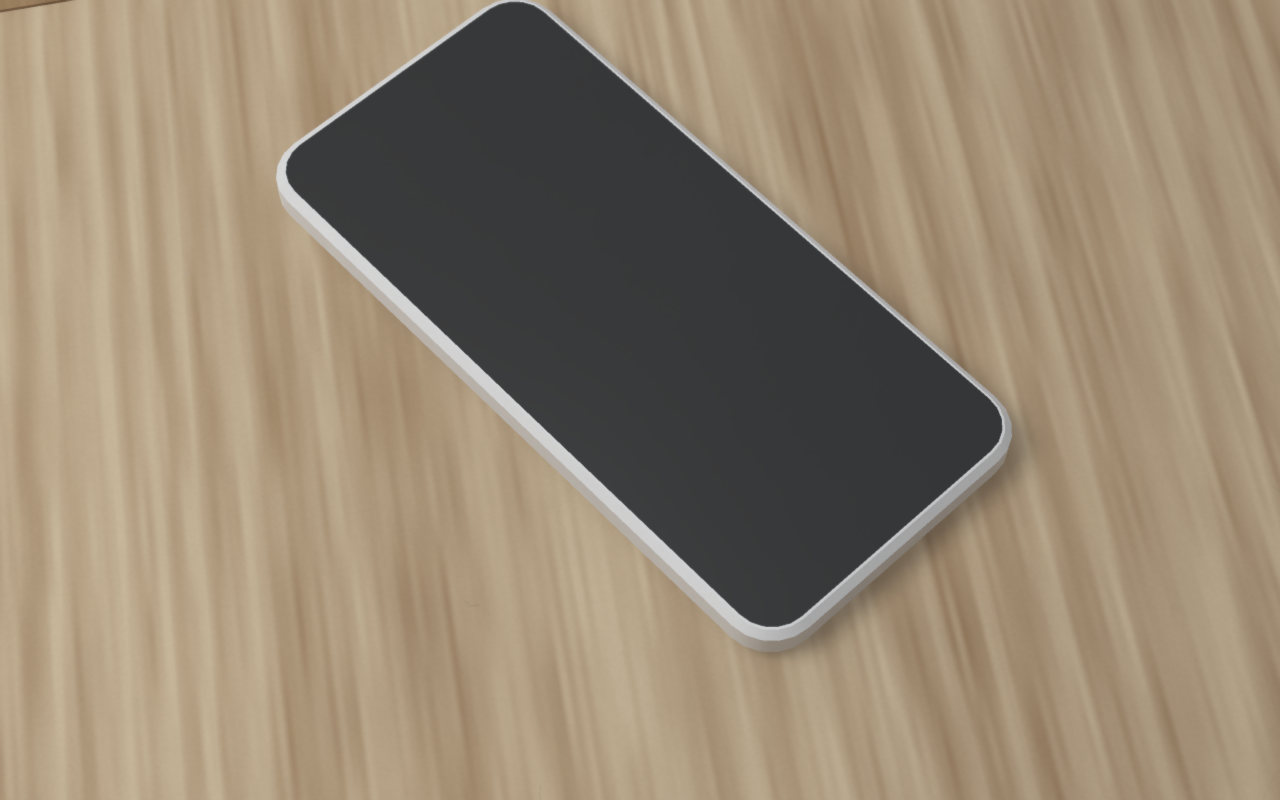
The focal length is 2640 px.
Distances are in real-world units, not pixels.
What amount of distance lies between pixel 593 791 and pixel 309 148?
14.7 centimetres

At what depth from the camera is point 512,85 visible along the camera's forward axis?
1.775 ft

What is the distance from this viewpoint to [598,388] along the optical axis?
0.506 meters

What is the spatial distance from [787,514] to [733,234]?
2.48 inches

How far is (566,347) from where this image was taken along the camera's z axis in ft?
1.673

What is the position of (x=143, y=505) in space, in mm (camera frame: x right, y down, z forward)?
(-94, 20, 501)

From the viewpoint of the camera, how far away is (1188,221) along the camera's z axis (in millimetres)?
537

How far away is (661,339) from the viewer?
511 millimetres

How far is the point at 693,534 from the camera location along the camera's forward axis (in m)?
0.490

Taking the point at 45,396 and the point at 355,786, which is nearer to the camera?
the point at 355,786

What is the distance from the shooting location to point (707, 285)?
51.8 cm

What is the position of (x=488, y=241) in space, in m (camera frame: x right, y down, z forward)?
(-0.030, -0.031, 0.522)

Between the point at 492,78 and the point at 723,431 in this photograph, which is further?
the point at 492,78

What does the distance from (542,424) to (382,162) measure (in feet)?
0.225

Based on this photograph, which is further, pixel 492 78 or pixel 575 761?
pixel 492 78

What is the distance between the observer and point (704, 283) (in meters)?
0.518

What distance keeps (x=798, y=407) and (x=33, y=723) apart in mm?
154
